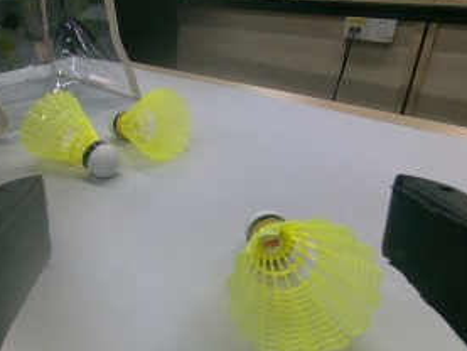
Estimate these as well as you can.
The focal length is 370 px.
Exceeds 2.2 cm in width: the shuttlecock near (58,134)?
=> yes
How long is the shuttlecock near (58,134) from one end to the other, in cm? Just the number.
=> 6.5
